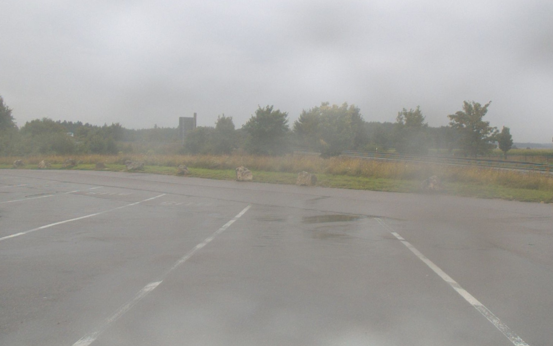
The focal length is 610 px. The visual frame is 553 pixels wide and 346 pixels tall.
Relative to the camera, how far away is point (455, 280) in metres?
7.61

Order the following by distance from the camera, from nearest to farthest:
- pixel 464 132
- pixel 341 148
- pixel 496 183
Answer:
1. pixel 496 183
2. pixel 341 148
3. pixel 464 132

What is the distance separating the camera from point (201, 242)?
10.7m

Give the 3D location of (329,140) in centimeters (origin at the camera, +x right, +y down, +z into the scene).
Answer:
(552, -320, 6355)

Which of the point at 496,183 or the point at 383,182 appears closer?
the point at 496,183

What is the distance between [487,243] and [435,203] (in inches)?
321

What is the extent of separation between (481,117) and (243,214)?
6135 centimetres

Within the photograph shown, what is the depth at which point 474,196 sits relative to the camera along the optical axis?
21.3 metres

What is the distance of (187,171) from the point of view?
34.7 metres

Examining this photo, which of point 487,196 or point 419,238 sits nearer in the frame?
point 419,238

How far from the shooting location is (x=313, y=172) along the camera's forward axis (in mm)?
30674

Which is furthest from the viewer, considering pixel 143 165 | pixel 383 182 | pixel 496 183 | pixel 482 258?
pixel 143 165

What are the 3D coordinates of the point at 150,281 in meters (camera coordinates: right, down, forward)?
(-1.51, 1.23, 7.43)

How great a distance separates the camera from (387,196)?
21395 mm

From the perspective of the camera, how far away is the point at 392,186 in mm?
24861

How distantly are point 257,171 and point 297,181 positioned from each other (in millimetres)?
6003

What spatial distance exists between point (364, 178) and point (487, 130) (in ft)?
165

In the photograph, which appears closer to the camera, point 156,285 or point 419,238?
point 156,285

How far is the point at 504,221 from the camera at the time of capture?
14.4 m

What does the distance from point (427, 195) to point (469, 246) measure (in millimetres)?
11535

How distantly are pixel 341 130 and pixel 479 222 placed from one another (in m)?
50.1

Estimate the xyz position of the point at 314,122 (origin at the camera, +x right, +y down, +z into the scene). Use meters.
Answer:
(3.87, -4.95, 63.04)

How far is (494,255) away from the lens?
9552mm
